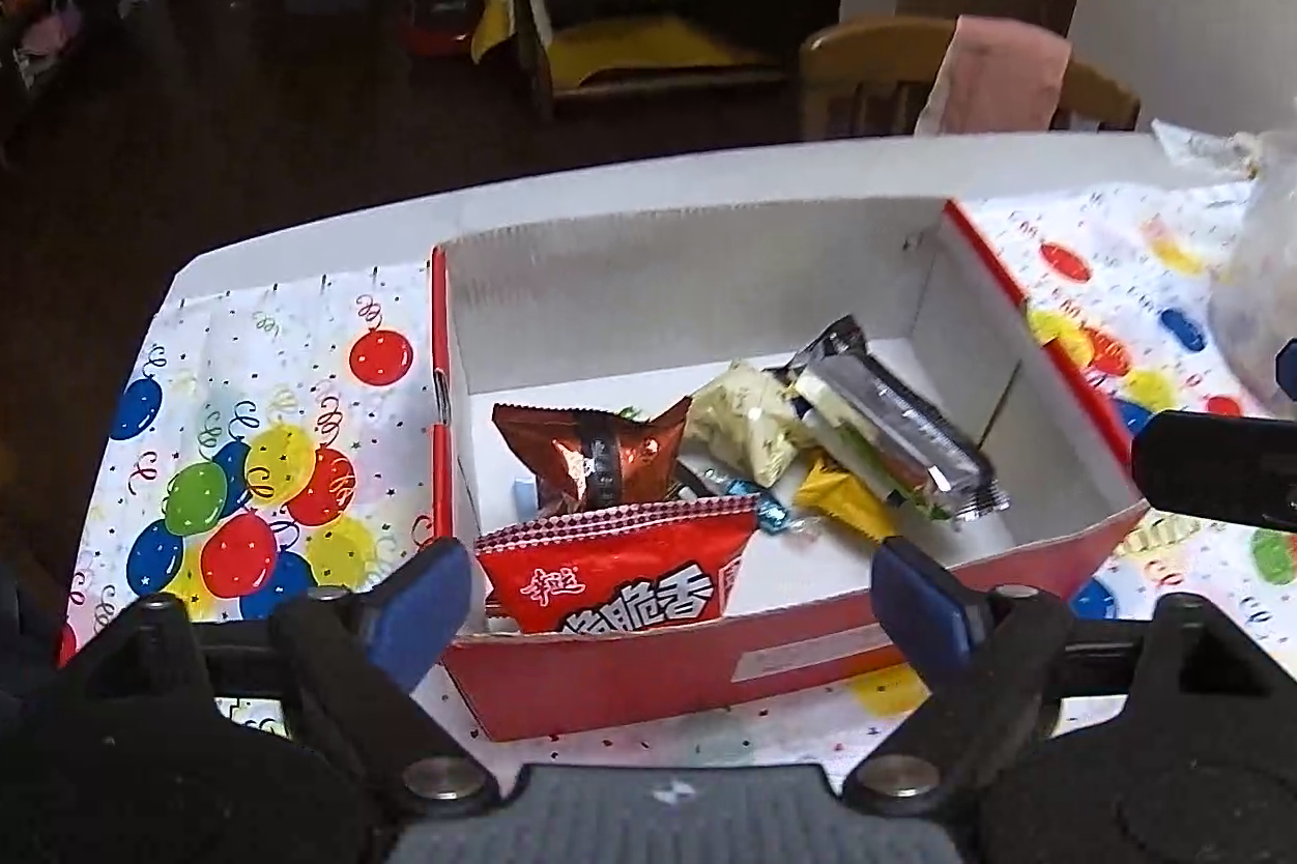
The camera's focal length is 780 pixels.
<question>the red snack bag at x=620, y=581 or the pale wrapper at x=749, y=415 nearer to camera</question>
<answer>The red snack bag.</answer>
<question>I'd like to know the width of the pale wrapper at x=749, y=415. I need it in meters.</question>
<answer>That'd be about 0.063 m.</answer>
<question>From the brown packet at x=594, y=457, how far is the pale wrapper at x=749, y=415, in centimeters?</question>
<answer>About 9.4 cm apart.</answer>
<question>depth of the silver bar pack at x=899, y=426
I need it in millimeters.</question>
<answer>Somewhere near 350 mm.</answer>
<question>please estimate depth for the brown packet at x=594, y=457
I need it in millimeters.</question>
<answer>The brown packet at x=594, y=457 sits about 305 mm away.</answer>
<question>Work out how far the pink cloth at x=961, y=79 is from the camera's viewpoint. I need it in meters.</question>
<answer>That's 0.854 m.</answer>
